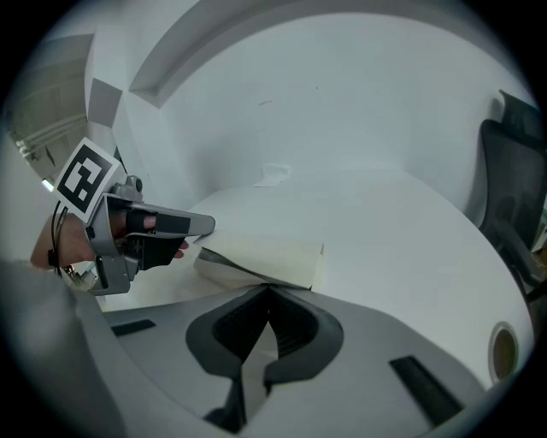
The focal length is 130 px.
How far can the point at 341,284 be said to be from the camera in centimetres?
11.9

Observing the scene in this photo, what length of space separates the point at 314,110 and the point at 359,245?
404 mm

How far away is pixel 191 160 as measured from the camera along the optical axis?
575 mm

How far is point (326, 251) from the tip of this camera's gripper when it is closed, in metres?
0.095

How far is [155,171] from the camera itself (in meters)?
0.497

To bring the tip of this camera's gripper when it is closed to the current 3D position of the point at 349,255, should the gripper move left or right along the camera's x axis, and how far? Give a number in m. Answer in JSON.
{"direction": "right", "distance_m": 0.103}

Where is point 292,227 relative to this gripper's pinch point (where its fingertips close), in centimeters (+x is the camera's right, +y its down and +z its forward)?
(4.2, -3.9, 11.7)

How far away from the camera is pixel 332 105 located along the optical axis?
29.2cm

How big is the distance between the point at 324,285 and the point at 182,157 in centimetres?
82.4

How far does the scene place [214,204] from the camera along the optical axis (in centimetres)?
43.9

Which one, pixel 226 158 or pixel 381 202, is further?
pixel 226 158

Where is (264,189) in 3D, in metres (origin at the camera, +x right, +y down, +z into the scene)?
(-0.027, -0.101, 0.429)

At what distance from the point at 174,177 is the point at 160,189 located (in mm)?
108

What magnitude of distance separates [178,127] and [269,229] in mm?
715

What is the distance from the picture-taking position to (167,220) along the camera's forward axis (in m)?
0.120

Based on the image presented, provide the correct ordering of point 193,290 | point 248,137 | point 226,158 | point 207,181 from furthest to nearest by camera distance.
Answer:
point 207,181, point 226,158, point 248,137, point 193,290

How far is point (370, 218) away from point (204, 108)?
26.49 inches

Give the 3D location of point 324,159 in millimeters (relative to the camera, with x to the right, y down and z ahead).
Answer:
(174, -202, 396)

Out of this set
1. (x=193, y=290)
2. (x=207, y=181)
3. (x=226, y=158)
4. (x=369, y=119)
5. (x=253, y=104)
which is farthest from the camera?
(x=207, y=181)

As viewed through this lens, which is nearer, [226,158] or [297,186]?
[297,186]

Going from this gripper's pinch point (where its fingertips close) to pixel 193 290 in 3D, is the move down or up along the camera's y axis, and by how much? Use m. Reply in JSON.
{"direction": "down", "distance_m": 0.049}

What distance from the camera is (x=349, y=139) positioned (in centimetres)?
33.1

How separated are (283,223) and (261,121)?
38.1 centimetres

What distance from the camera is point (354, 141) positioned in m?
0.329

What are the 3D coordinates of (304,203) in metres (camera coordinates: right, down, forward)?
(0.072, -0.036, 0.283)

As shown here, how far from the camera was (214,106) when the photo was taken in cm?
38.8

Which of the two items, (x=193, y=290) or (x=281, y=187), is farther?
(x=281, y=187)
